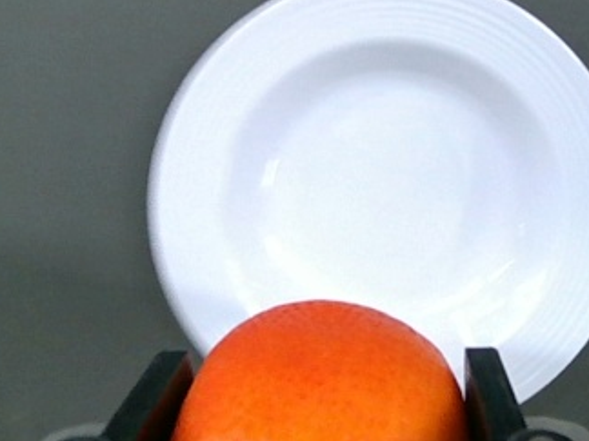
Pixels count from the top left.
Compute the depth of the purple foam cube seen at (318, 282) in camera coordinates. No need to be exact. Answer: Not found.
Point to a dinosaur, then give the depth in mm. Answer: Dinosaur not found.
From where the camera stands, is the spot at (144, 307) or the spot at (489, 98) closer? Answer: The spot at (489, 98).
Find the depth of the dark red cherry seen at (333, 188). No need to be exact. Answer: Not in the image.
